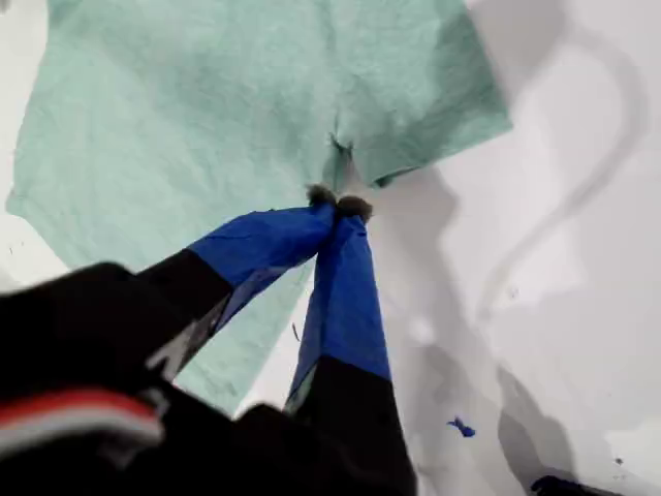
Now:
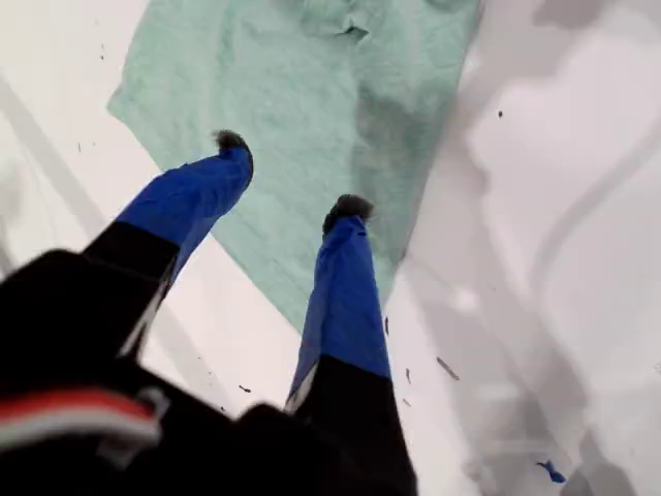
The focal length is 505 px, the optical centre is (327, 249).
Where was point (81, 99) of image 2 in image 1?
out of view
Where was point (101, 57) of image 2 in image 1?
out of view
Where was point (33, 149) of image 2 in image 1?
out of view
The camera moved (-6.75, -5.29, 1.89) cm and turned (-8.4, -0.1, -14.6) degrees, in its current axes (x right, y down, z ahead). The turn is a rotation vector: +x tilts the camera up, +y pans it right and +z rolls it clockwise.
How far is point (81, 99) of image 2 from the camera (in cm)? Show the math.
Same point in image 1: out of view, so can't triangulate
Estimated depth: about 41.2 cm
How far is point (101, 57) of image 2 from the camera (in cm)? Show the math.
Same point in image 1: out of view, so can't triangulate
Estimated depth: about 38.4 cm
